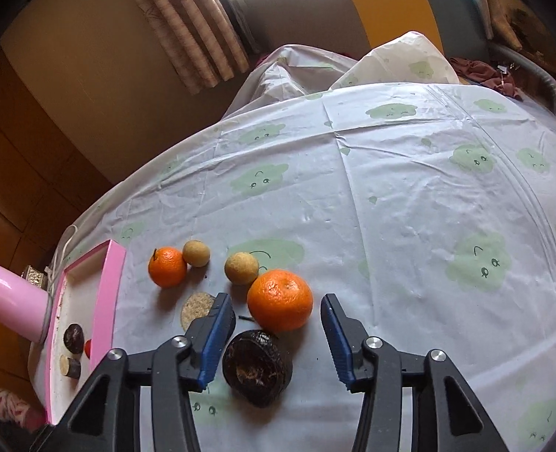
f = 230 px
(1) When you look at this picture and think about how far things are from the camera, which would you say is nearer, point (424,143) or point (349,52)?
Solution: point (424,143)
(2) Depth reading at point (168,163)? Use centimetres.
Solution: about 34.6 cm
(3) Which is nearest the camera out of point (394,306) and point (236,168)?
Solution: point (394,306)
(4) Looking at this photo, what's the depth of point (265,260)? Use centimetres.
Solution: about 18.0 cm
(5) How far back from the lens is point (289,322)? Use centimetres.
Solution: about 12.2 cm
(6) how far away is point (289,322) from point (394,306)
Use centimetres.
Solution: about 6.8 cm
